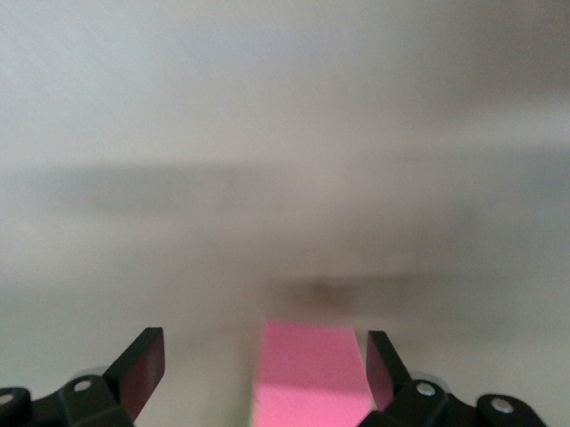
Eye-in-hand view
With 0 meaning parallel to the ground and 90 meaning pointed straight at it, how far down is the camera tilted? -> 73°
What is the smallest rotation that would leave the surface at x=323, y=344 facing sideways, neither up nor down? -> 5°
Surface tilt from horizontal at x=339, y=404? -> 9°
